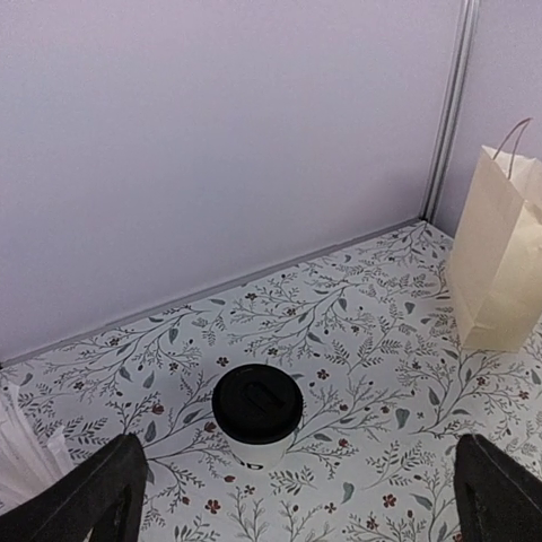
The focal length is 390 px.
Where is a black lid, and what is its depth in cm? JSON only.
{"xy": [258, 403], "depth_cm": 34.5}
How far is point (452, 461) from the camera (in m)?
0.415
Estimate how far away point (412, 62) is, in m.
0.662
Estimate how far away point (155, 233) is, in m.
0.552
